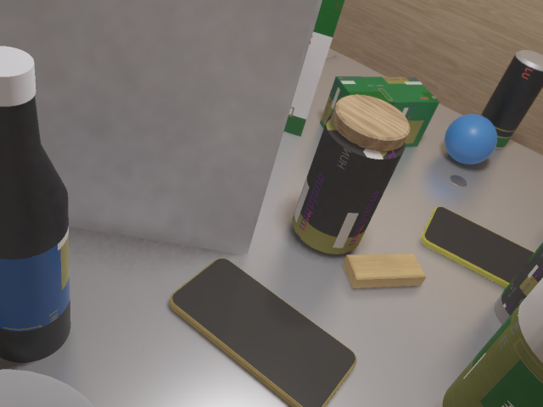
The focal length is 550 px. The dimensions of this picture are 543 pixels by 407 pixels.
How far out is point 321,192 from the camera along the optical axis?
0.514 meters

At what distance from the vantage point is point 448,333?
1.700 ft

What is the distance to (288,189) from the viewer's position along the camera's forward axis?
2.044ft

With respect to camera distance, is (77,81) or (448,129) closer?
(77,81)

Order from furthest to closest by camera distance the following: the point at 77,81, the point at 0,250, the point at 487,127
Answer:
the point at 487,127, the point at 77,81, the point at 0,250

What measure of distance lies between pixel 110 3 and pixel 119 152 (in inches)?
4.91

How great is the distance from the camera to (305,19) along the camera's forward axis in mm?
376

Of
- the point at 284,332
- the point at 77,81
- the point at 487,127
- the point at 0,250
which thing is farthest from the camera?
the point at 487,127

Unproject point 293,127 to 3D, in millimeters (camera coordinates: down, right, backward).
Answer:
(-97, 29, -700)

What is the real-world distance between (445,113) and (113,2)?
1.991 ft

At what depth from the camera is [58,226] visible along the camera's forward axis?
1.105 ft

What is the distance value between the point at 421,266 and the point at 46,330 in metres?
0.370

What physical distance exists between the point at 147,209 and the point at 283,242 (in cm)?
14.4

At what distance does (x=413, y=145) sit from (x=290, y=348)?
39.7 centimetres

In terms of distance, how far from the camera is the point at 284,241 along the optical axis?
22.04 inches

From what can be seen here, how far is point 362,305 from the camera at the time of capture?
520 millimetres

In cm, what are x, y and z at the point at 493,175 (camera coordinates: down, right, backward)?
(-3.9, 30.1, -74.6)

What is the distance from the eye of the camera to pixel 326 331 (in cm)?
47.7

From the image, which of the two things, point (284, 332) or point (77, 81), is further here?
point (284, 332)

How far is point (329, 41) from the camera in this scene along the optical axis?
620 mm

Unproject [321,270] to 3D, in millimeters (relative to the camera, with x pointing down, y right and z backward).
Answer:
(66, 49, -542)

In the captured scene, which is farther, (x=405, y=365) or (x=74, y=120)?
(x=405, y=365)

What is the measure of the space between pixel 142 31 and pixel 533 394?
0.344m
